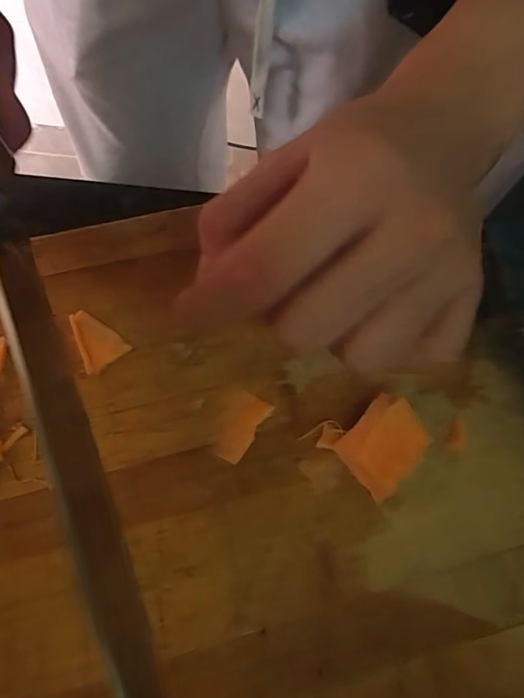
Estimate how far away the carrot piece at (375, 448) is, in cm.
17.8
